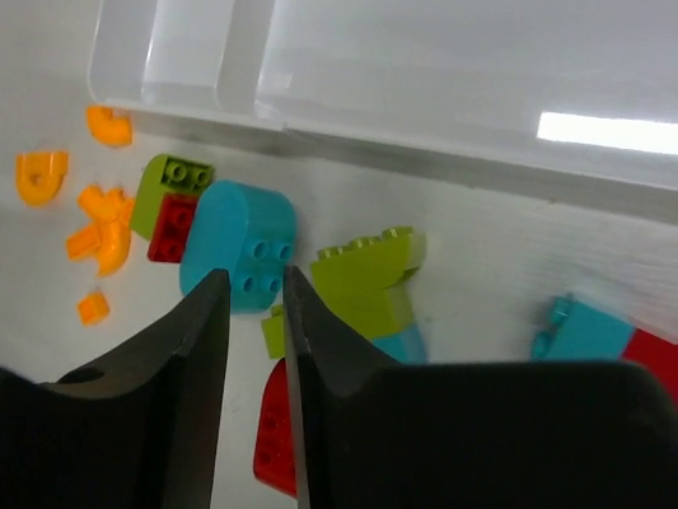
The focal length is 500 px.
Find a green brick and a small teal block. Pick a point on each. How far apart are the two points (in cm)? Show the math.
Green brick: at (167, 172), depth ≈ 26.7 cm
Small teal block: at (243, 228), depth ≈ 21.5 cm
Gap across the image ≈ 5.2 cm
Depth gap = 26.7 − 21.5 = 5.2 cm
Straight-line distance = √(gap across the image² + depth gap²) = √(5.2² + 5.2²) = 7.4 cm
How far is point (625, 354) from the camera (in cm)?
16.7
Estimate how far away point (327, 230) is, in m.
0.256
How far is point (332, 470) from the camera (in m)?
0.060
